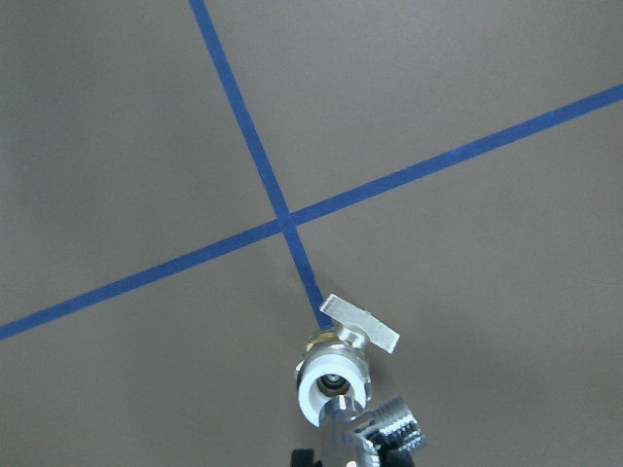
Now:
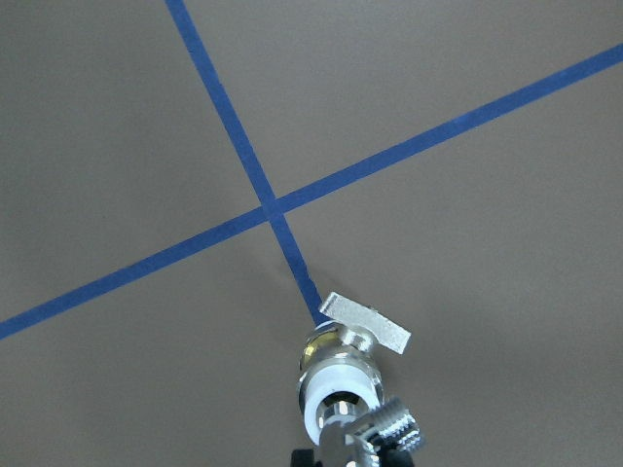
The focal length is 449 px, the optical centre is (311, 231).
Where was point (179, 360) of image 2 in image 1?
[197, 351]
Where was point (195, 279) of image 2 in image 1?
[215, 280]
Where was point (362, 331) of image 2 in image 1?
[356, 330]
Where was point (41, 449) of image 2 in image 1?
[72, 423]
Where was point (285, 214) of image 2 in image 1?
[297, 227]
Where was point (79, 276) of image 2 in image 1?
[116, 272]
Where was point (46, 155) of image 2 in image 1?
[96, 166]
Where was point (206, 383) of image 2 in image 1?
[220, 373]
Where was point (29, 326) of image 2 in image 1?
[70, 313]
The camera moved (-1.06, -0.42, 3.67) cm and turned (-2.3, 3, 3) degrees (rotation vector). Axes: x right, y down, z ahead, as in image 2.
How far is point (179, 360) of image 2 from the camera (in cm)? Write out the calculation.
In image 1: (197, 351)
Lens distortion: small
Without the rotation = (197, 351) rotated by (2.3, -3, -3) degrees = (179, 340)
Disparity in y = 340 - 360 = -20 px
Pixels from centre = 340 - 231 = 109 px
Depth = (focal length × move down - pixels from centre × move ahead) / disparity = (449 × (-0.42) - 109 × 3.67) / (-20) = (-188.58 - 400.03) / (-20) = -588.61 / (-20) = 29.4 cm
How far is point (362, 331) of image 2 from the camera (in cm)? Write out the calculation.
In image 1: (356, 330)
Lens distortion: small
Without the rotation = (356, 330) rotated by (2.3, -3, -3) degrees = (337, 309)
Disparity in x = 337 - 362 = -25 px
Pixels from centre = 337 - 311 = 26 px
Depth = (focal length × move right - pixels from centre × move ahead) / disparity = (449 × (-1.06) - 26 × 3.67) / (-25) = (-475.94 - 95.42) / (-25) = -571.36 / (-25) = 22.9 cm
